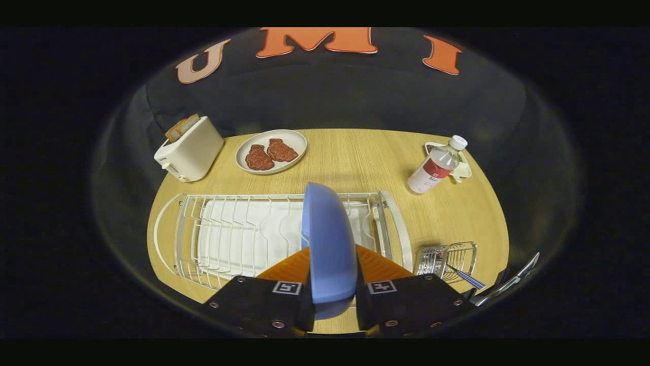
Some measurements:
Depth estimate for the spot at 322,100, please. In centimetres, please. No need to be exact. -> 43 centimetres
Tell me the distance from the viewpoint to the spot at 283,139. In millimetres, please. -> 418 millimetres
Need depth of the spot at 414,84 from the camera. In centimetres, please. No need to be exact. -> 35 centimetres
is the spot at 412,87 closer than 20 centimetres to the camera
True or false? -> False
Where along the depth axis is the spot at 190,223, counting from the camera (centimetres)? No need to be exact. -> 30 centimetres
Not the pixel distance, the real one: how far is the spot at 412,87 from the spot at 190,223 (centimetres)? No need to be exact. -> 75 centimetres
